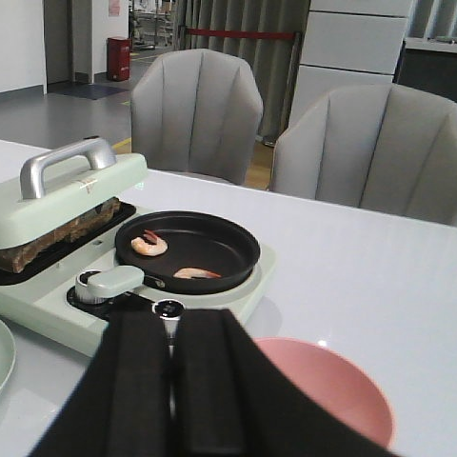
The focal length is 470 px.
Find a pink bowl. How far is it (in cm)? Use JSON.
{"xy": [325, 375], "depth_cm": 41.3}
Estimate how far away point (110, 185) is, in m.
0.544
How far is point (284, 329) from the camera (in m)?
0.525
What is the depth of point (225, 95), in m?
1.730
